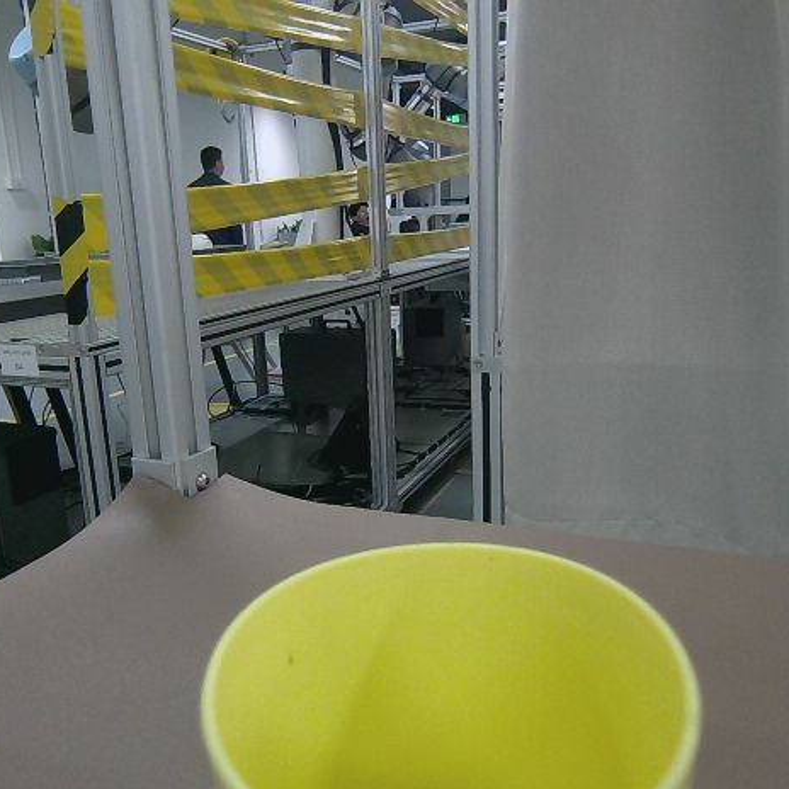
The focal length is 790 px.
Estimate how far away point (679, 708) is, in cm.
11.4
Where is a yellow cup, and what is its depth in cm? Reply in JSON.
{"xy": [471, 679], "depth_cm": 15.3}
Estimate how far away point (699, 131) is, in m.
0.793
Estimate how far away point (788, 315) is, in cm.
77.2
